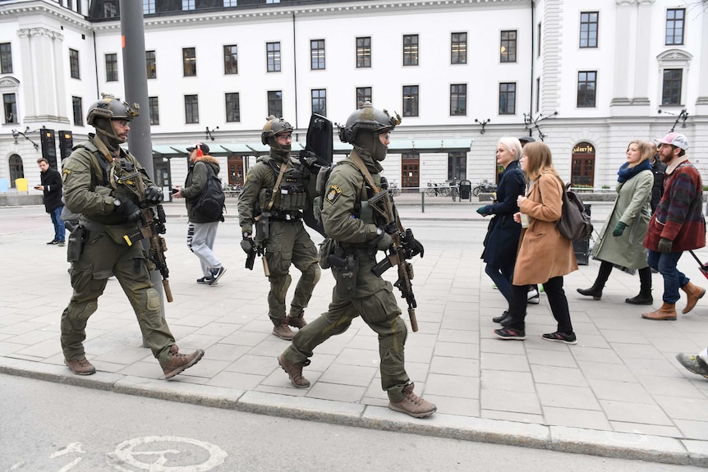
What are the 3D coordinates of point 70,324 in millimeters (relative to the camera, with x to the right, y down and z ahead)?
(-2207, 690, 4125)

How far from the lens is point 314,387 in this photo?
395 centimetres

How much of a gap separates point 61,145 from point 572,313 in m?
19.1

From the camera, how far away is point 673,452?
2982 mm

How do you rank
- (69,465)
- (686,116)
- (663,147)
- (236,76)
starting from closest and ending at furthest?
(69,465) → (663,147) → (686,116) → (236,76)

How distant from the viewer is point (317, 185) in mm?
3596

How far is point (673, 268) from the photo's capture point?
5566 millimetres

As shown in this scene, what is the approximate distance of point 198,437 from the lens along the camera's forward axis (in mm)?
3297

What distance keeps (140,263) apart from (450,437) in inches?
101

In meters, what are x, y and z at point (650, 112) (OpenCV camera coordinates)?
(18.20, -7.55, 32.50)

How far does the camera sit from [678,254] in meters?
5.50

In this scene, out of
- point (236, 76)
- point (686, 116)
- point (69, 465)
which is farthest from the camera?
point (236, 76)

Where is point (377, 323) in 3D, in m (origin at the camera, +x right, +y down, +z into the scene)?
(0.15, 0.56, 3.43)

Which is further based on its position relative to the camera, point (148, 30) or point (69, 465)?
point (148, 30)

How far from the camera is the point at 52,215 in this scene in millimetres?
11805

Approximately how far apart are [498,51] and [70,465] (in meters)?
37.1

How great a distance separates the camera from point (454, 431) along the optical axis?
10.8 feet

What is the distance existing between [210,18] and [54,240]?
31.4 m

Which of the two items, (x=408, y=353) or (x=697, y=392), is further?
(x=408, y=353)

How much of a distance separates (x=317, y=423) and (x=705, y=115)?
1466 inches

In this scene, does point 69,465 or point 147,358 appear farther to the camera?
point 147,358

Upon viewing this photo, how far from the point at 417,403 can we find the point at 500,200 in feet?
8.90

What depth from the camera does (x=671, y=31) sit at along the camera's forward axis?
32.1 meters
